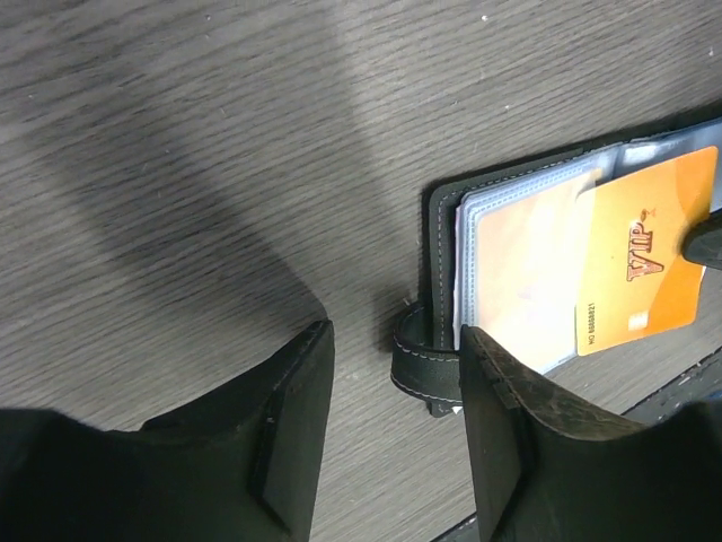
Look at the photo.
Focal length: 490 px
Query: What's the distance to the spot at (x=301, y=29) from the camera position?
(A) 483 mm
(B) 105 mm
(C) 225 mm
Result: B
Query: What's the distance to the spot at (x=429, y=378) from the camera position?
(A) 41 mm
(B) 155 mm
(C) 79 mm
Result: B
Query: What's the distance to the spot at (x=107, y=358) from the camera position?
(A) 302 mm
(B) 196 mm
(C) 127 mm
Result: C
Query: What's the distance to the spot at (x=355, y=93) from the camera position?
(A) 56 mm
(B) 27 mm
(C) 117 mm
Result: C
